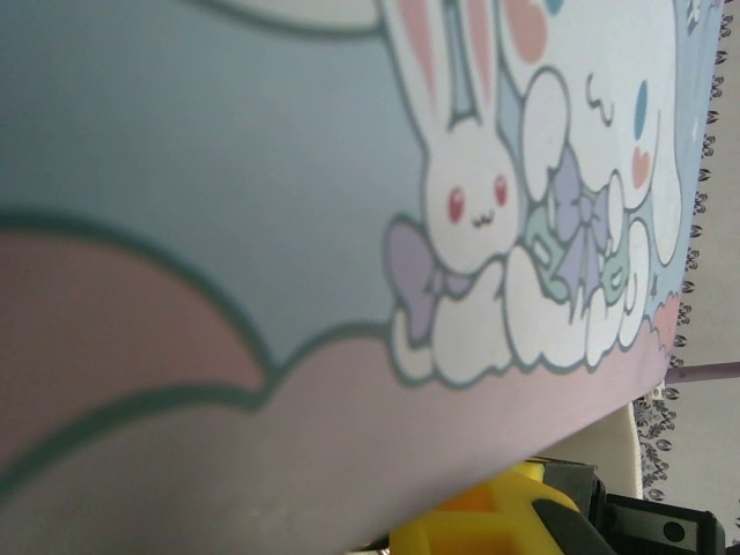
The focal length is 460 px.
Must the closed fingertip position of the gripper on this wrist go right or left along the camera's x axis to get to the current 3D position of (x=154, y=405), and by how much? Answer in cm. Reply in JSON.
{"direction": "left", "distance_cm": 1.8}

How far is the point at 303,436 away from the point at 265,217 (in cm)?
2.2

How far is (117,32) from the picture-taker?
32 mm

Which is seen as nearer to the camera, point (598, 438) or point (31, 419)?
point (31, 419)

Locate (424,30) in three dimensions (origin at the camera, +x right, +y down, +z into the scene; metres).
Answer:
(0.007, -0.028, 0.051)

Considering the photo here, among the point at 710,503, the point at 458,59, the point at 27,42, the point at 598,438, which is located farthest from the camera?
the point at 710,503

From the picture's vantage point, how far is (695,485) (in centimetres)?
48.7

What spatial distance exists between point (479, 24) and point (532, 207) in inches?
1.06

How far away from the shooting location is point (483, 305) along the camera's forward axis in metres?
0.063

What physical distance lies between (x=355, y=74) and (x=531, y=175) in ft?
0.114

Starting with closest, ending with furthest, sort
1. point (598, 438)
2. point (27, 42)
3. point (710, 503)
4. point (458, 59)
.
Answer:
point (27, 42)
point (458, 59)
point (598, 438)
point (710, 503)

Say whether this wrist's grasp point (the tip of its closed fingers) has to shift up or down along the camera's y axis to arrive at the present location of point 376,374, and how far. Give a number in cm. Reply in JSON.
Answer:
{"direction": "up", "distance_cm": 2.4}

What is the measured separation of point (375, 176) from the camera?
0.159 ft

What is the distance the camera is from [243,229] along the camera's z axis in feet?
0.130

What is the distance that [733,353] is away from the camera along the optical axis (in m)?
0.465

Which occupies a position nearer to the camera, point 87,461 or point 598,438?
point 87,461

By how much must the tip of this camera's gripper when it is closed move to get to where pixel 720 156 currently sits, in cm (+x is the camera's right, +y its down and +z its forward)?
(37.1, -16.3, 37.2)

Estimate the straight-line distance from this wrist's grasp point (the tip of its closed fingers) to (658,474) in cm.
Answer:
56.1

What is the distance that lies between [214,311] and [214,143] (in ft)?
0.046

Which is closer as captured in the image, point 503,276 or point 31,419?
point 31,419

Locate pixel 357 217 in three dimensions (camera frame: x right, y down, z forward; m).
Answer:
(0.000, -0.007, 0.047)

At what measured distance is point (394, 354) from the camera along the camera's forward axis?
53 mm

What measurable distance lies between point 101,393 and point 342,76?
0.116 ft

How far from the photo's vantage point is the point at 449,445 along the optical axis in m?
0.062

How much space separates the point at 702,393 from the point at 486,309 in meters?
0.555

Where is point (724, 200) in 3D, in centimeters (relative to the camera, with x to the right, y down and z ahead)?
(37.5, -8.4, 46.6)

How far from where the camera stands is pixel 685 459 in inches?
19.36
